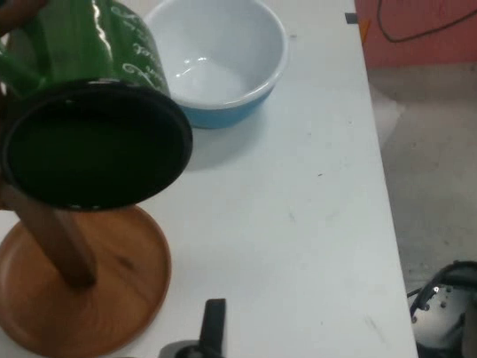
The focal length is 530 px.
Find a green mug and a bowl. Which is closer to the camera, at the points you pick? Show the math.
Green mug: at (96, 138), depth: about 29.5 cm
Bowl: at (222, 48), depth: about 57.6 cm
Depths: 29.5 < 57.6
Answer: green mug
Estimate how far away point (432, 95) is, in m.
1.333
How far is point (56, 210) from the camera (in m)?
0.341
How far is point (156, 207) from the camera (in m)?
0.506
